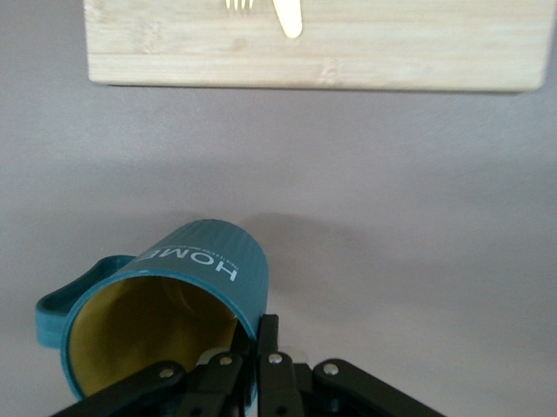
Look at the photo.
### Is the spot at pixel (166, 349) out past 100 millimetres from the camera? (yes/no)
Yes

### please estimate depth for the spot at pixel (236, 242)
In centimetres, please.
18.0 centimetres

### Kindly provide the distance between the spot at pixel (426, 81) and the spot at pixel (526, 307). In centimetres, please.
19.7 centimetres

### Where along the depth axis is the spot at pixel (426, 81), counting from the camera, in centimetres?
22.9 centimetres

